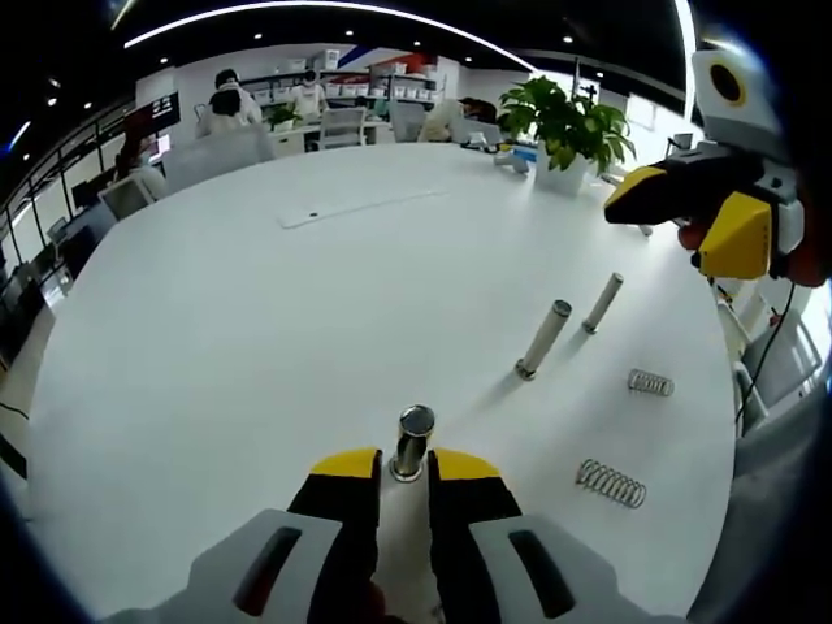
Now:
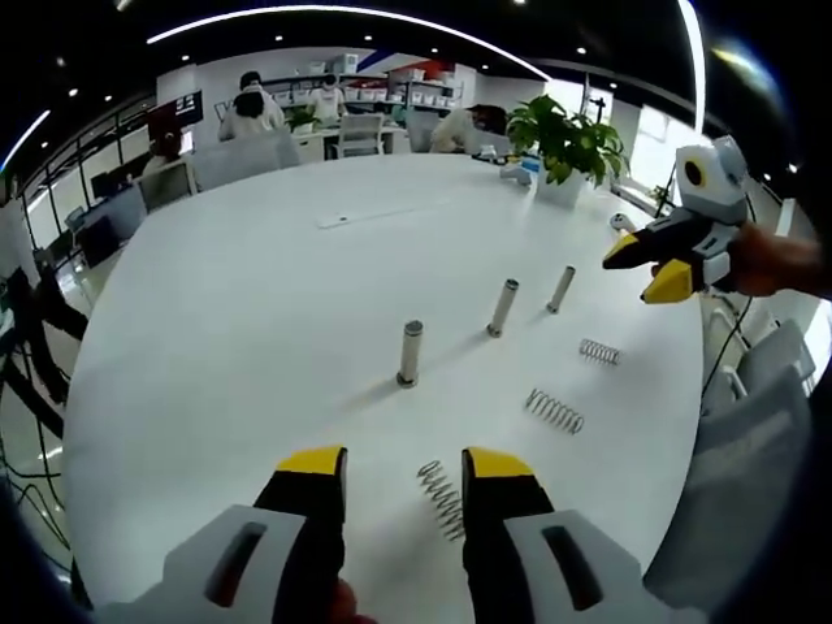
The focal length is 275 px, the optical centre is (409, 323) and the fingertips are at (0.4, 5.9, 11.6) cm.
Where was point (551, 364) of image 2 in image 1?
[599, 409]
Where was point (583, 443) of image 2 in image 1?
[642, 519]
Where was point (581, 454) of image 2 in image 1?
[638, 529]
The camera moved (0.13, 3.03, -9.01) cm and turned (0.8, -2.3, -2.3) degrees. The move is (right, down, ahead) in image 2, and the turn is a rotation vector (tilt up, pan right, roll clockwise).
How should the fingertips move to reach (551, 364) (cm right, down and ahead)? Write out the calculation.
In image 1: (599, 409)
Lens distortion: too large to triangulate
Estimated depth ≈ 23.4 cm
Right of the camera ≈ 13.6 cm
Down from the camera ≈ 3.9 cm
From the fingertips = (right, down, depth) − fingertips = (13.6, 3.9, 23.4) − (0.4, 5.9, 11.6) = (13.2, -2.0, 11.8) cm
Between the fingers? no
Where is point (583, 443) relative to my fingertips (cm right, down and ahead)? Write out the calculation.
In image 1: (642, 519)
Lens distortion: too large to triangulate
Estimated depth ≈ 17.4 cm
Right of the camera ≈ 14.1 cm
Down from the camera ≈ 9.7 cm
From the fingertips = (right, down, depth) − fingertips = (14.1, 9.7, 17.4) − (0.4, 5.9, 11.6) = (13.7, 3.8, 5.8) cm
Between the fingers? no
